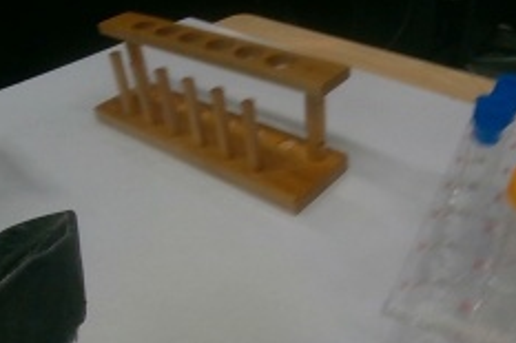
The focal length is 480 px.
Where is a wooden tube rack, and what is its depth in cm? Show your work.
Location: (282, 164)
Opposite edges: (204, 168), (238, 37)
Apparent size = √((238 − 204)² + (168 − 37)²) = 135 px
Physical size ≈ 10.3 cm
Distance = focal length × physical size ÷ apparent size = 480 × 10.3 ÷ 135 = 36.6 cm
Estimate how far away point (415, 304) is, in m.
0.187
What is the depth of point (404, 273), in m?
0.198
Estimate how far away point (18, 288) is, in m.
0.068
